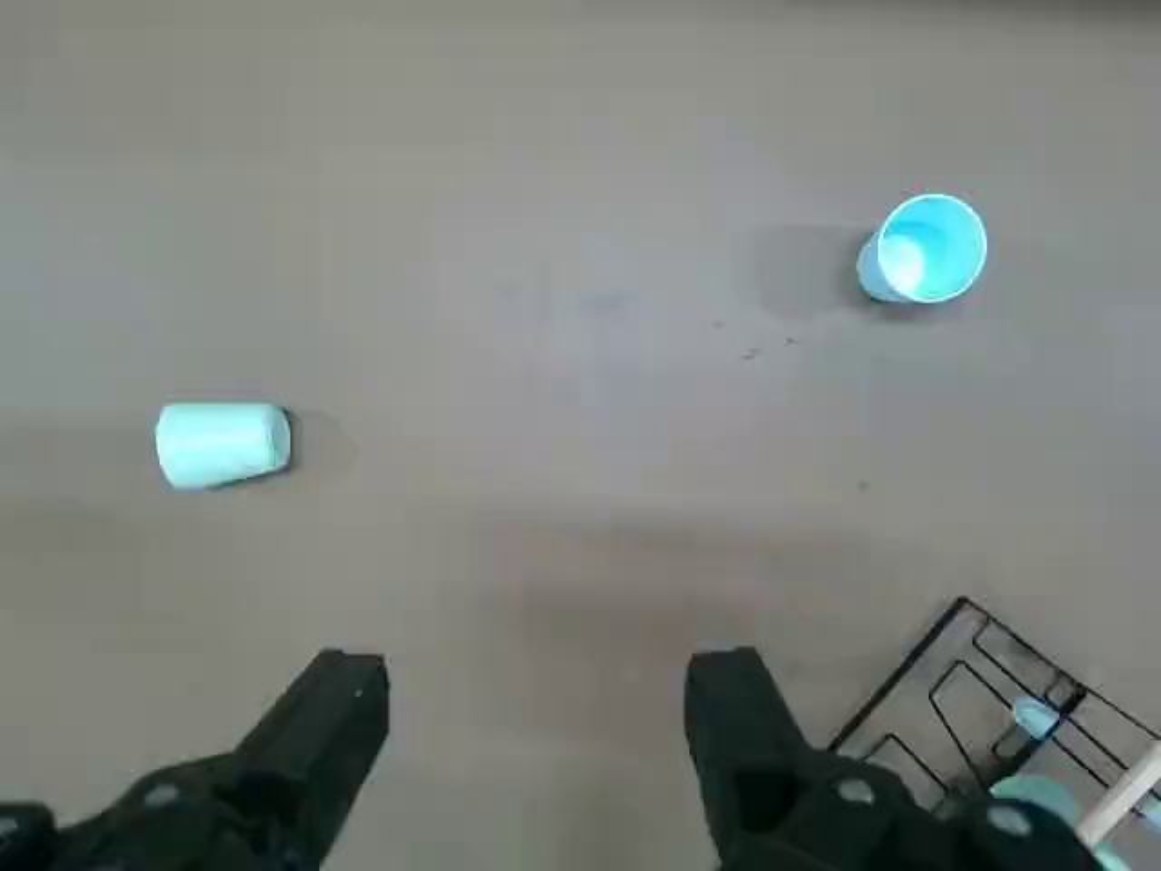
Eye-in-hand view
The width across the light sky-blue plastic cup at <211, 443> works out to 3 inches.
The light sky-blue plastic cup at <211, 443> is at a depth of 22 inches.
